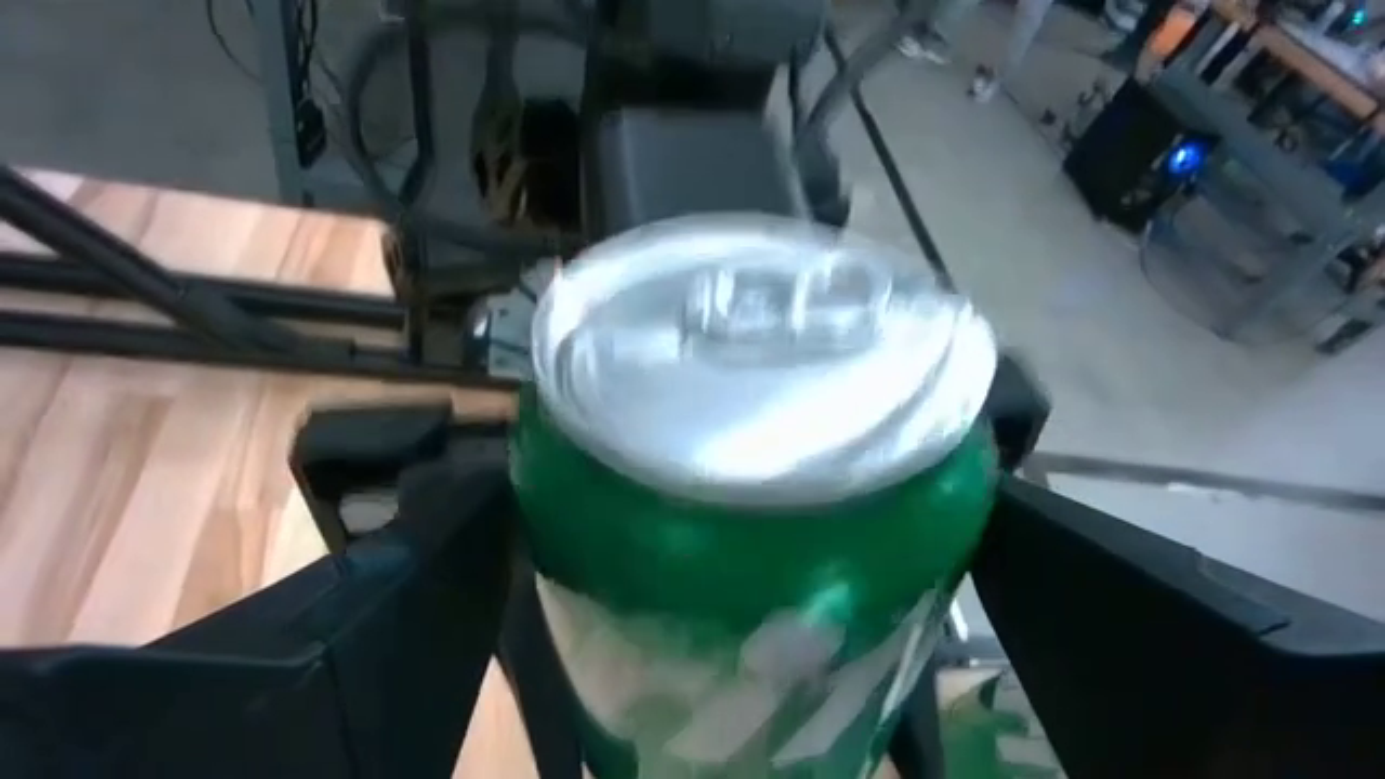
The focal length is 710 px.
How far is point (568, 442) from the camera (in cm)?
8.1
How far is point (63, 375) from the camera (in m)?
0.47
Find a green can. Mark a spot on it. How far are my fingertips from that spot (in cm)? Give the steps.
Where the fingertips would meet: at (756, 503), depth ≈ 10.9 cm
Green can: at (752, 457), depth ≈ 7.4 cm
Forward = object depth - fingertip depth = 7.4 - 10.9 = -3.5 cm
Right of the fingertips ≈ -0.4 cm
Down from the fingertips ≈ -1.1 cm
Straight-line distance = sqrt(forward^2 + right^2 + down^2) = sqrt((-3.5)^2 + (-0.4)^2 + (-1.1)^2) = 3.7 cm
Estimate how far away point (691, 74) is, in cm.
18.0
